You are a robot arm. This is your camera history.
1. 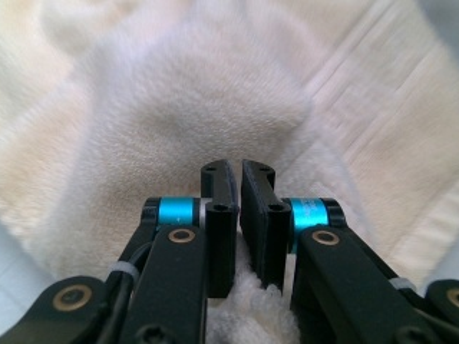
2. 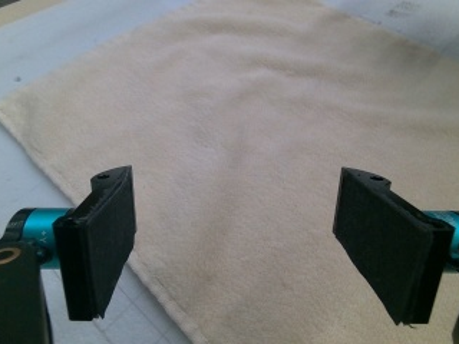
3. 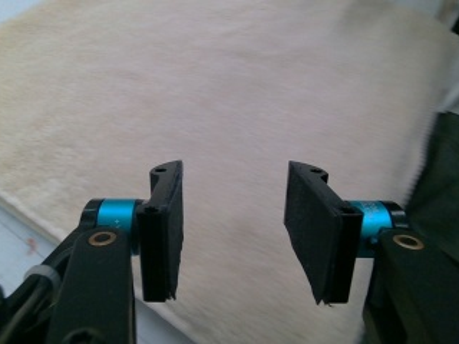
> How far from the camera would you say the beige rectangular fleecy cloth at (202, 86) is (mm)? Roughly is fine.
252 mm
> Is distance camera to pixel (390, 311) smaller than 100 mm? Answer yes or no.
yes
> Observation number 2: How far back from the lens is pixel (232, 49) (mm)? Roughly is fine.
308 mm
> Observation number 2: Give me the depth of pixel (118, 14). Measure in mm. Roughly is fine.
331 mm
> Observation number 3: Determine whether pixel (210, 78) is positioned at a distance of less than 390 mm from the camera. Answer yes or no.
yes
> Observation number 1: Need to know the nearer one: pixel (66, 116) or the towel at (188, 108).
the towel at (188, 108)
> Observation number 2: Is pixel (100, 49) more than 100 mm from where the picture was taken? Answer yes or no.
yes
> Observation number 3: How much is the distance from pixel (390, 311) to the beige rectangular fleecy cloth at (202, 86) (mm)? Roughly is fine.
215 mm
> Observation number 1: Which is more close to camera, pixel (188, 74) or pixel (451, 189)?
pixel (188, 74)
